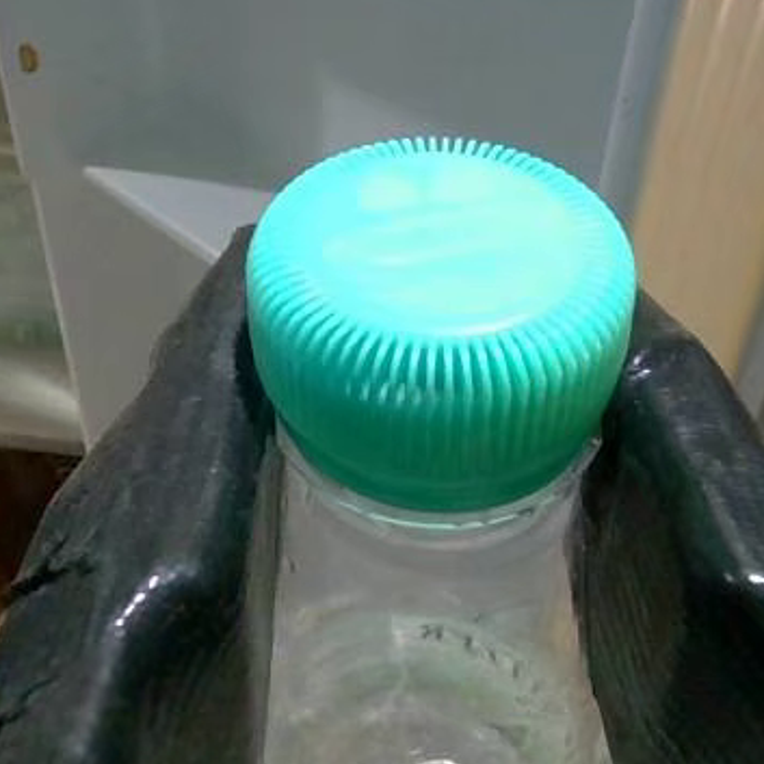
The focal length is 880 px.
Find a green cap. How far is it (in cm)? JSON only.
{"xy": [440, 284], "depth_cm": 6.7}
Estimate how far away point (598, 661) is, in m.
0.078
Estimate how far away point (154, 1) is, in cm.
46.0
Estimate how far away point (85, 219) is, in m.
0.494
